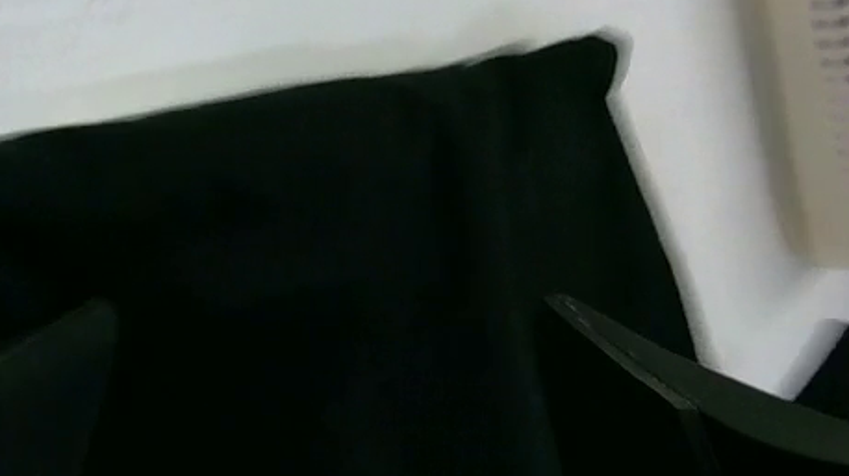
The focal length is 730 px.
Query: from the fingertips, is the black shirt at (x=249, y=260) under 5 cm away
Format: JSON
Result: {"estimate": true}
